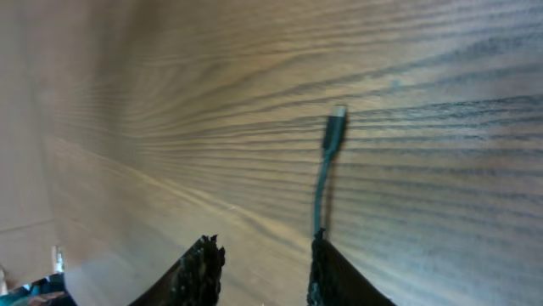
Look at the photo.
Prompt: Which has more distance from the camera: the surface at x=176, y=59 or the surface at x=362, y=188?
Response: surface at x=176, y=59

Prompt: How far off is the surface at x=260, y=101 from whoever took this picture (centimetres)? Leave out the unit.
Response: 20

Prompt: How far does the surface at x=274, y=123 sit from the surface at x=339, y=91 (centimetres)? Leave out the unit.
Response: 5

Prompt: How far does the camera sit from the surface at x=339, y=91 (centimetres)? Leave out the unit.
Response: 16

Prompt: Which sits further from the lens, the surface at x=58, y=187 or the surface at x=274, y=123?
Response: surface at x=58, y=187

